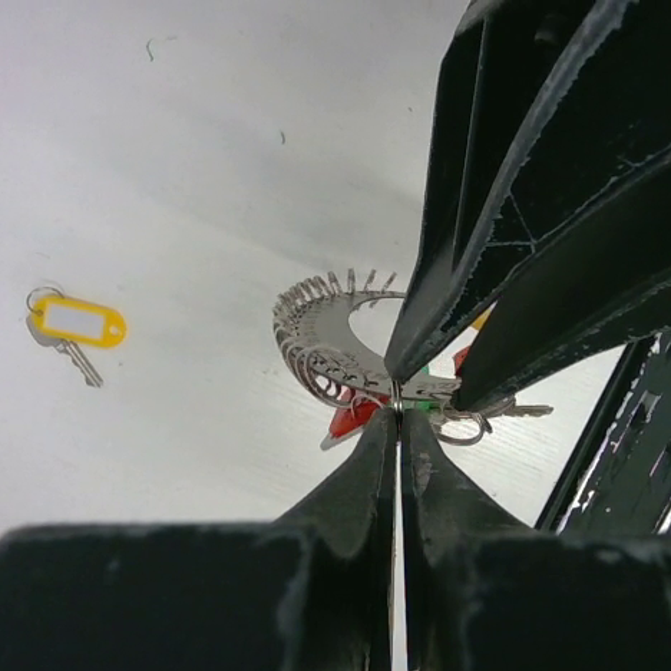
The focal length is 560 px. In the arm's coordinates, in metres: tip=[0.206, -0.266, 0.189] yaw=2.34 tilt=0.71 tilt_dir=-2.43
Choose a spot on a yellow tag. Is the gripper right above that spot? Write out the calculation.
Yellow tag: pixel (59, 316)
Where the gripper would land: (387, 324)
Gap right in the picture: about -0.180 m
Gap up in the picture: about 0.008 m
Picture right, in the arm's axes = (cos(yaw), sin(yaw)) = (cos(2.34), sin(2.34)) = (-0.696, 0.718)
Picture up, in the arm's axes = (-sin(yaw), cos(yaw)) = (-0.718, -0.696)
Move = gap right * picture right + gap up * picture up = -0.180 * (-0.696, 0.718) + 0.008 * (-0.718, -0.696) = (0.120, -0.135) m
New position = tip + move = (0.206, -0.266) + (0.120, -0.135) = (0.326, -0.401) m
Length of the move = sqrt(0.120^2 + (-0.135)^2) = 0.181 m
Lined up (within 0.02 m)? 0.181 >= 0.02, so no
